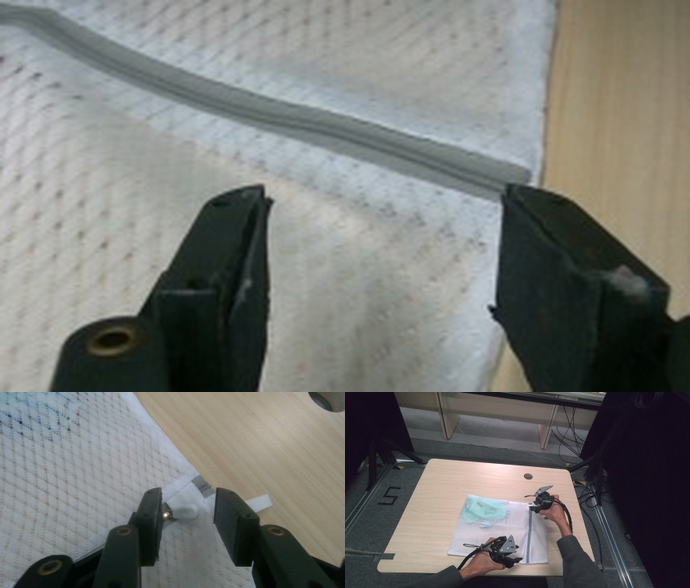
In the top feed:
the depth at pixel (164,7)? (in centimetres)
Approximately 19.2 cm

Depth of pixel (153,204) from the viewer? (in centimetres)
Approximately 15.2 cm

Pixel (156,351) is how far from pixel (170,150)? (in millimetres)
Approximately 103 mm

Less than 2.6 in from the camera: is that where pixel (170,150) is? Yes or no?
No

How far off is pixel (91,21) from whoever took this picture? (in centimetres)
Approximately 18.8 cm

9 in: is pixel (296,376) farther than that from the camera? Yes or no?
No

